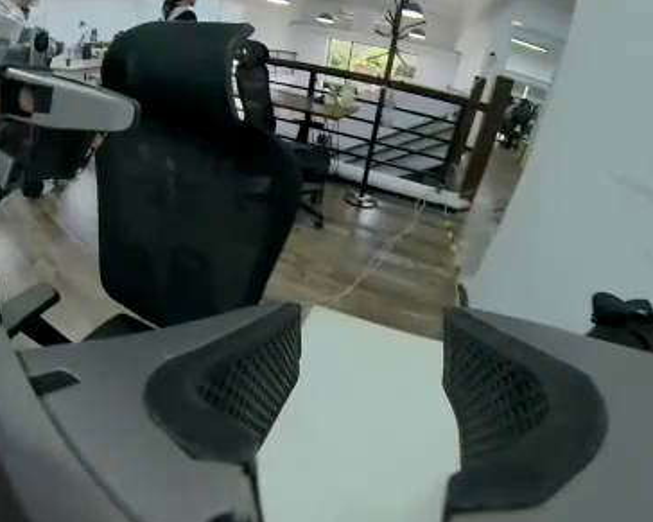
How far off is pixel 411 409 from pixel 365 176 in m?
2.104

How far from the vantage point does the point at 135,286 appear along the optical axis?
2.054 ft

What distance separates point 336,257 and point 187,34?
154.0 centimetres

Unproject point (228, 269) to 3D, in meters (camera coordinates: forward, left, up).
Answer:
(0.516, 0.181, -0.021)

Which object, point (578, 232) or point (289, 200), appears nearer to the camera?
point (289, 200)

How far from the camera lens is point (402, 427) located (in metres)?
0.350

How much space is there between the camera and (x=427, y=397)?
14.99 inches

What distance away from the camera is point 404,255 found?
1.857 m

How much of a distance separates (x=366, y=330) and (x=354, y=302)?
3.590 ft

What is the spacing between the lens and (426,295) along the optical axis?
5.261ft

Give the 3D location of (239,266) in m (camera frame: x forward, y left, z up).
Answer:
(0.505, 0.157, -0.013)

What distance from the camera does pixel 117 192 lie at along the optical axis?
54.6cm

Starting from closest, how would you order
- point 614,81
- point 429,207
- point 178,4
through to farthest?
point 614,81 < point 178,4 < point 429,207

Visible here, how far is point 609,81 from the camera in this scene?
0.405 metres

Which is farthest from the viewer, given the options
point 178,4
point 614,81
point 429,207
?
point 429,207

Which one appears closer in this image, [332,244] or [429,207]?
[332,244]

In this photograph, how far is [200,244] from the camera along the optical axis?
1.715 feet

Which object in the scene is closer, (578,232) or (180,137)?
(180,137)

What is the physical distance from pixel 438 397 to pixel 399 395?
0.058 meters

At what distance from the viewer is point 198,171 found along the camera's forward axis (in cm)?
46.8

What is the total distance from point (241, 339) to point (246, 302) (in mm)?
466

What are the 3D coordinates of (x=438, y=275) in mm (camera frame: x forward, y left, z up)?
(1733, -725, -119)

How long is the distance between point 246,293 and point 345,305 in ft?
3.444
